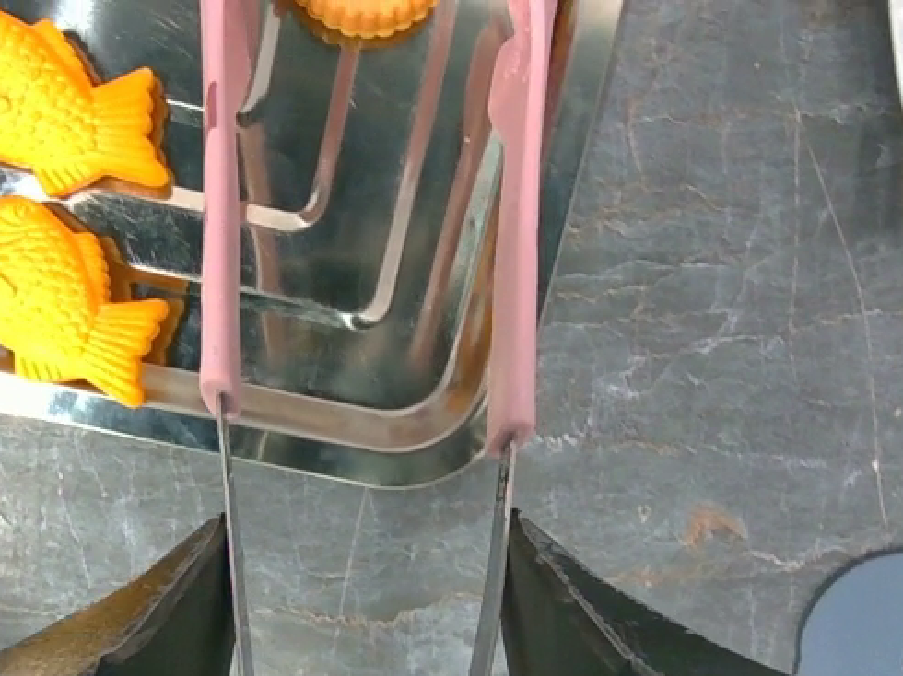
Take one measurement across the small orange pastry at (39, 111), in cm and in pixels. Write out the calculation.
True size ≈ 3.3 cm
Opposite edges: (14, 165), (72, 46)
Size in pixels = √((72 - 14)² + (165 - 46)²) = 132 px
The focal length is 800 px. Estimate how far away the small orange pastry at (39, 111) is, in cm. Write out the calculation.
Depth = focal length × true size / size in pixels = 800 × 3.3 / 132 = 20.0 cm
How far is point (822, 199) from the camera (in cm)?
22.5
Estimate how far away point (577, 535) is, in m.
0.240
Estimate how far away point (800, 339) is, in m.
0.233
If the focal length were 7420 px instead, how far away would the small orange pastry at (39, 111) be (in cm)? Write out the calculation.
Depth = focal length × true size / size in pixels = 7420 × 3.3 / 132 = 185.5 cm
